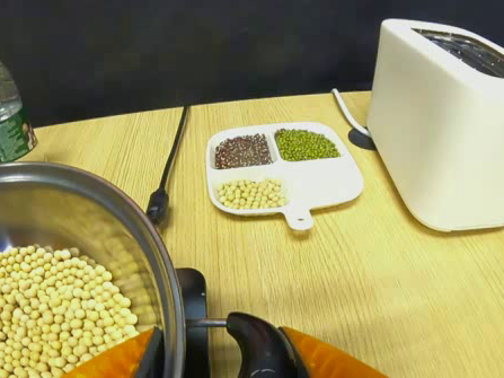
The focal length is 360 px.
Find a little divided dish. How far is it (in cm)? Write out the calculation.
Pixel: (319, 183)
Endpoints: (208, 182), (360, 172)
Size in pixels = √((360 - 208)² + (182 - 172)²) = 152 px
True size ≈ 15.4 cm
Depth = focal length · true size / size in pixels = 360 · 15.4 / 152 = 36.5 cm
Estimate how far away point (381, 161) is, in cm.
37.0
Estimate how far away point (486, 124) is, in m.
0.189
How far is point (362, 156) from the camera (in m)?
0.383
